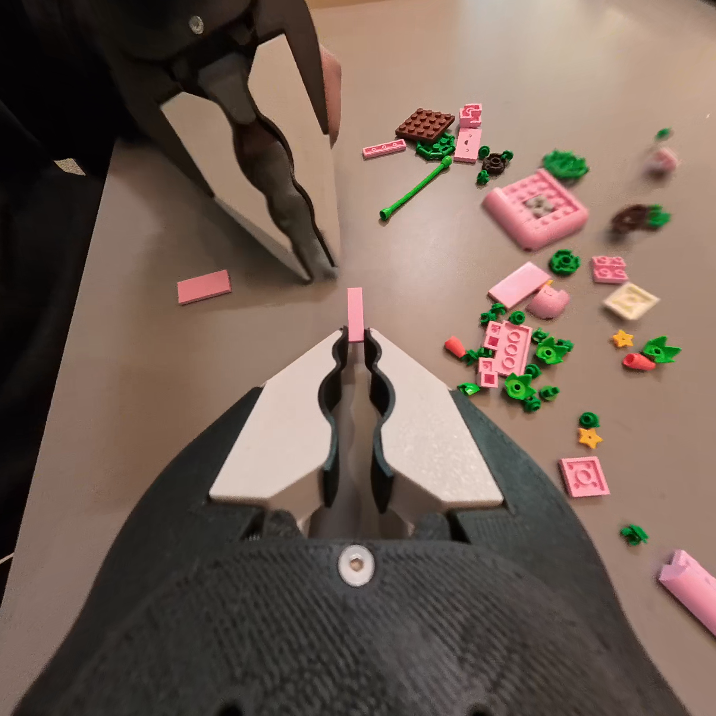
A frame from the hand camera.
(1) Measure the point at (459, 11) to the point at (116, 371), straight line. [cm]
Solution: The straight-line distance between the point at (459, 11) and the point at (116, 371) is 43.0 centimeters.
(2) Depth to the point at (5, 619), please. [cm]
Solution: From the viewpoint of this photo, the point at (5, 619) is 13.4 centimeters away.
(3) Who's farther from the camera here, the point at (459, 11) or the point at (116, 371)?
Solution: Between the point at (459, 11) and the point at (116, 371), the one lying at greater depth is the point at (459, 11).
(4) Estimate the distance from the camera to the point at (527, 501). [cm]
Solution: Judging by eye, the point at (527, 501) is 6.4 centimeters from the camera.
